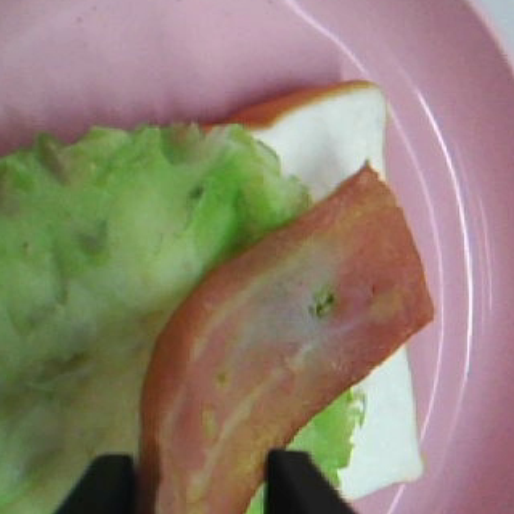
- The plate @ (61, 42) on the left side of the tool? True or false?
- true
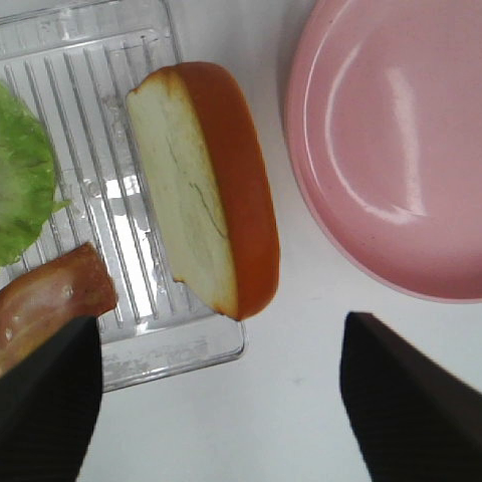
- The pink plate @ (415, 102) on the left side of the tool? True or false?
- false
